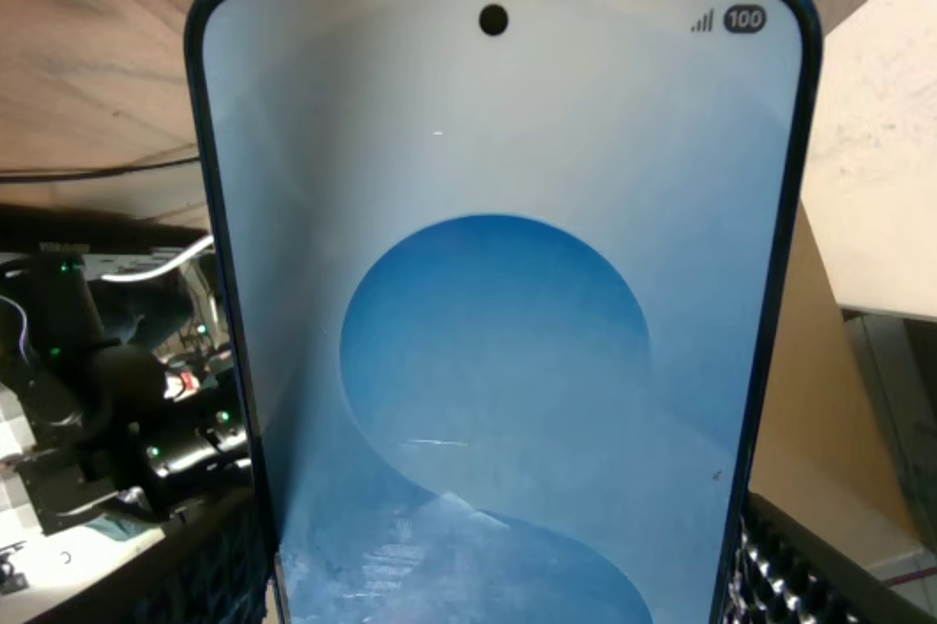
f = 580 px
Give the two-axis move, ignoring depth, that centers the gripper on the phone located at [506, 168]. (in m) Use signs: + is right and down.
Answer: [+0.001, -0.057]
distance camera the phone located at [506, 168]
(in m)
Answer: 0.072
